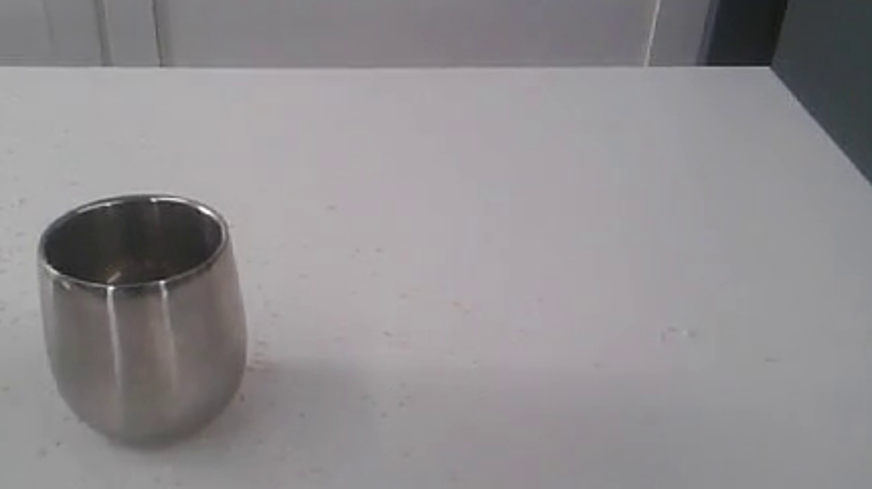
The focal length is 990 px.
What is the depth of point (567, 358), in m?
0.429
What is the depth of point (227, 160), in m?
0.596
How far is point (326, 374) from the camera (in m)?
0.426
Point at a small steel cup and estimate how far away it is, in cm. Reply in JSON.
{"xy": [142, 316], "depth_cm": 35.0}
